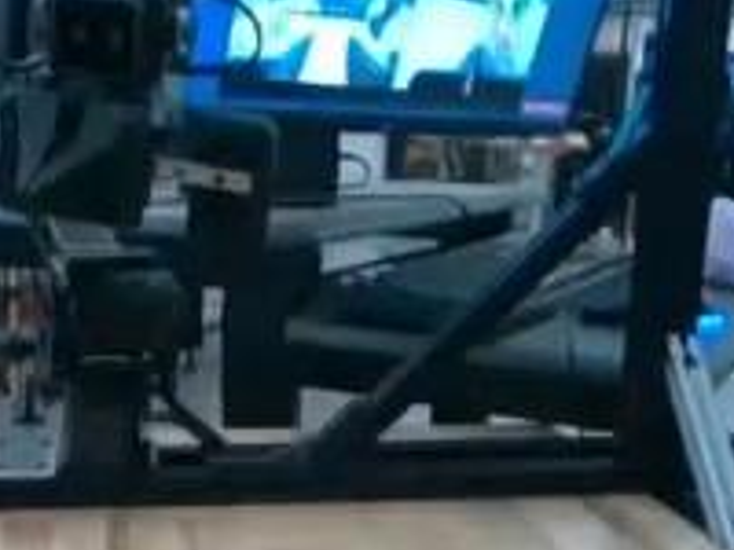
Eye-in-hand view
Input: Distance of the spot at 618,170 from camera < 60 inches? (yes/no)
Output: yes
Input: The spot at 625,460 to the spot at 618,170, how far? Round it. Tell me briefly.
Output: Around 6 inches.
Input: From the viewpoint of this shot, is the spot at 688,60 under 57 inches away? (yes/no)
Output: yes
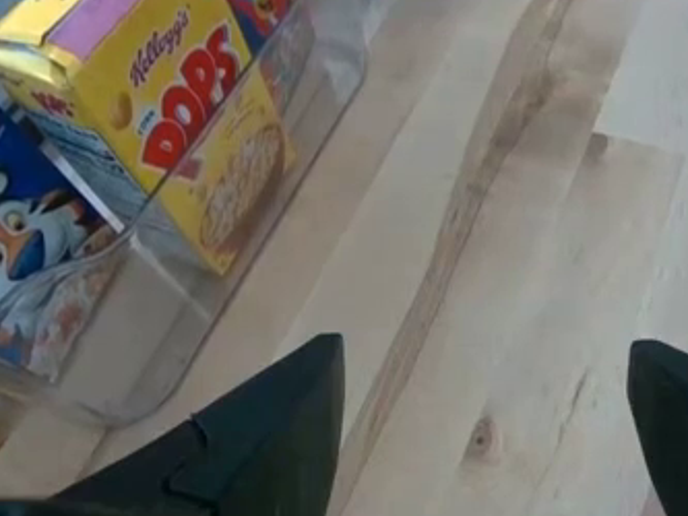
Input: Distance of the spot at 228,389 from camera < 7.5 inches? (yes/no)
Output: no
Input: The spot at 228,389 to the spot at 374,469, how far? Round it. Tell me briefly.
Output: Around 3 inches.
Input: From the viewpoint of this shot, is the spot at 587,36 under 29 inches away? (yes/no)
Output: yes
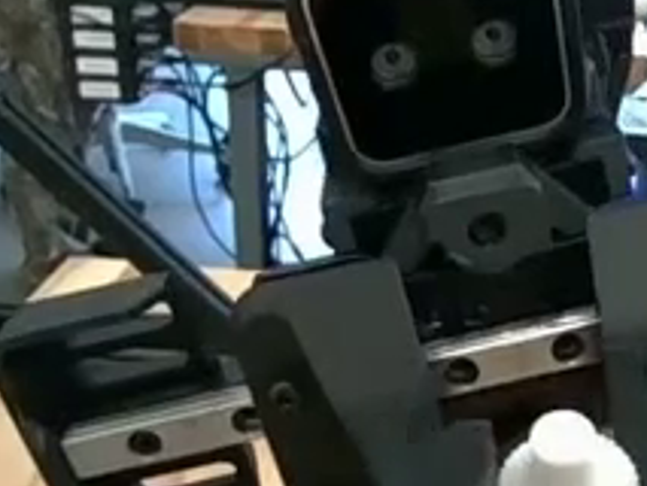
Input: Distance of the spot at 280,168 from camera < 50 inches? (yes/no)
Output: no
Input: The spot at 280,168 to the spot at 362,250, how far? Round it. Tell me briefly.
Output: Around 61 inches.
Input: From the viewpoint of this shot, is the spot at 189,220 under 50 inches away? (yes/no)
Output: no
